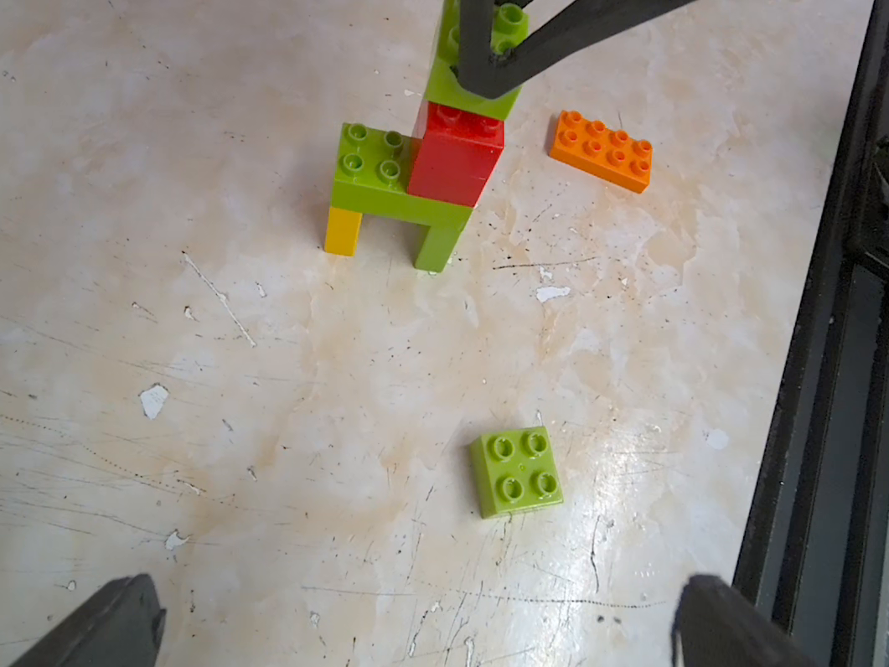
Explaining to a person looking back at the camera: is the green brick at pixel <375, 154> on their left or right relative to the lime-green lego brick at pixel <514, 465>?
Right
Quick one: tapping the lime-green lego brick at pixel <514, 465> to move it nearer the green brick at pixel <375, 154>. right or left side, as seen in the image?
Right
